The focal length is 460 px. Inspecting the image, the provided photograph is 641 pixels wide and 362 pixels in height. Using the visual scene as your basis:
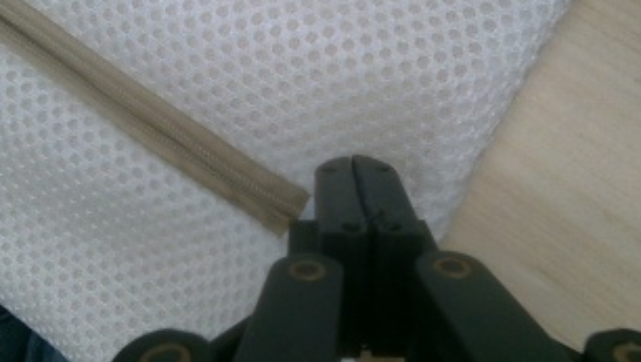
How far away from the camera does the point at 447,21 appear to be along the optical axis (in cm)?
9.3

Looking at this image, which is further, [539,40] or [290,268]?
[539,40]

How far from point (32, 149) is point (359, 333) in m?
0.084

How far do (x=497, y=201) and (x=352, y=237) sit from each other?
2.18 inches

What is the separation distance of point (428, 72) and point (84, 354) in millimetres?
99

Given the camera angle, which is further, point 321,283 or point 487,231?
point 487,231

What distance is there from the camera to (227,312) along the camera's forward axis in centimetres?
10.0

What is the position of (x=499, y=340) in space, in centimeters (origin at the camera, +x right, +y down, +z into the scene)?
(2.0, 1.8, 5.2)

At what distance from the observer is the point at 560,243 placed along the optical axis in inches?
4.26

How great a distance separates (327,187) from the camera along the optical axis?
81 mm

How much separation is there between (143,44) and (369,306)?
7.5 centimetres

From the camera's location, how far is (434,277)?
0.207 feet

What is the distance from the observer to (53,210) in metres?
0.104

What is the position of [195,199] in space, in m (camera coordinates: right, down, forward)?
(-0.027, 0.004, 0.100)

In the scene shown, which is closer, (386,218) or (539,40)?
(386,218)

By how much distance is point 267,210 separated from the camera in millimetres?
99

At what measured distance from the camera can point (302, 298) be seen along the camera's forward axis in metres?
0.059

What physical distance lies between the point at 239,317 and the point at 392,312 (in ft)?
0.136

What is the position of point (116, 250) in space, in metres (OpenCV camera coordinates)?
(-0.046, 0.016, 0.103)

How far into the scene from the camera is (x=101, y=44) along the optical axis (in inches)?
4.03
